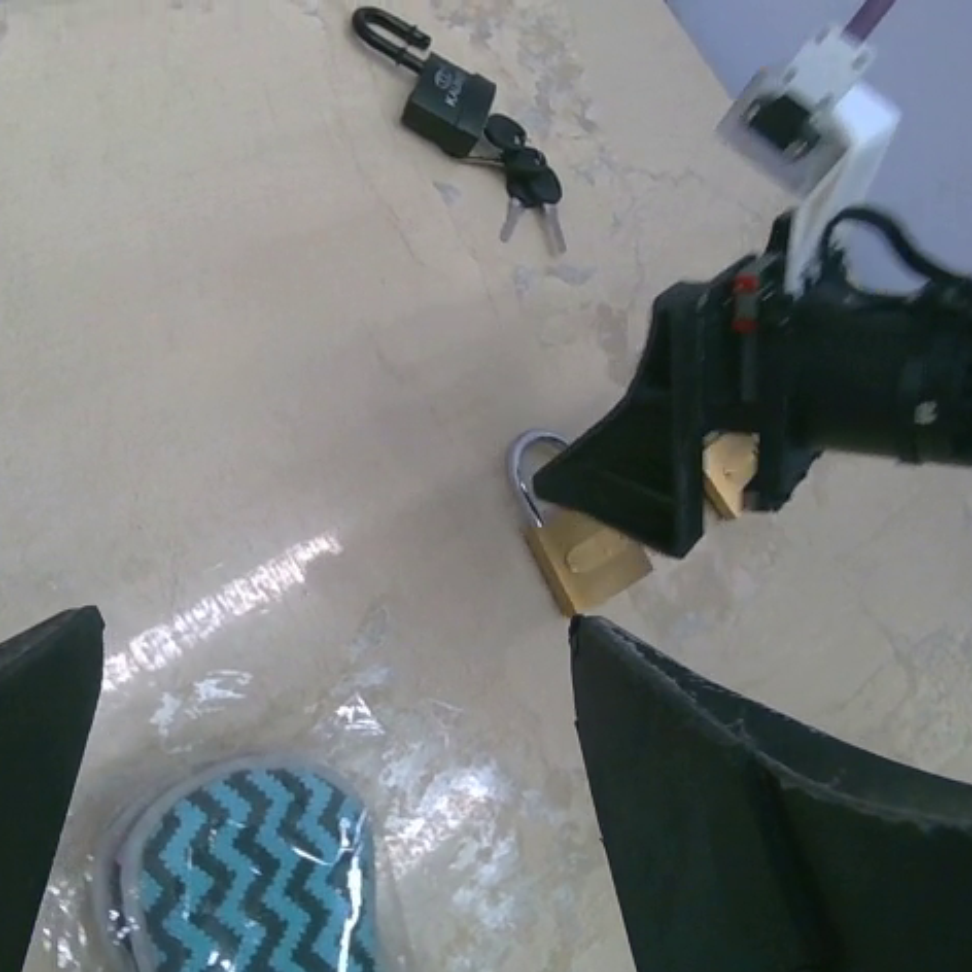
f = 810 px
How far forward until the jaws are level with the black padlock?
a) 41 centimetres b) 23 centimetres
a)
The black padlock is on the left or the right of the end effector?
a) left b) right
b)
